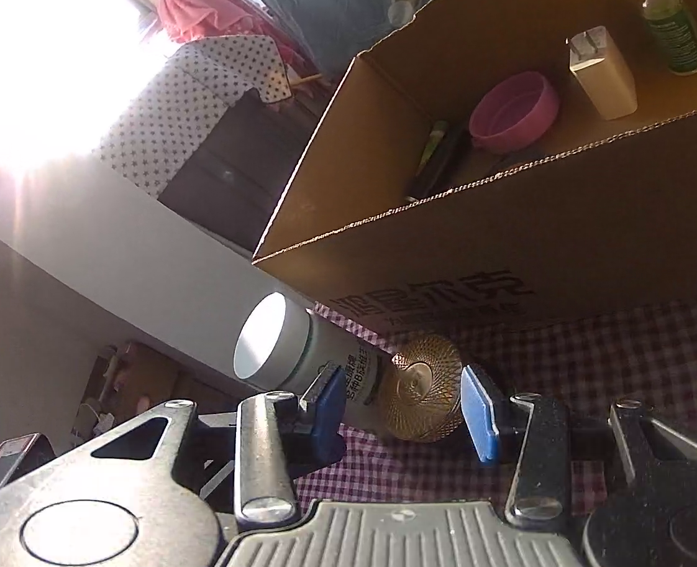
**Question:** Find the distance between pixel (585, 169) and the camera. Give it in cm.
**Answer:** Around 11.9 cm.

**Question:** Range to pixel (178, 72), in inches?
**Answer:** About 42.7 in.

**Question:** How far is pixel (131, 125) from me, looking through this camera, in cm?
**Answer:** Approximately 99.5 cm.

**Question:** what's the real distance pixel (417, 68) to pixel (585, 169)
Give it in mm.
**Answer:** It's about 262 mm.

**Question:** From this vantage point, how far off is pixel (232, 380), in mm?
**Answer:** Close to 1002 mm.

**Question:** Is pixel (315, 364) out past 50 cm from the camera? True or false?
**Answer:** False.

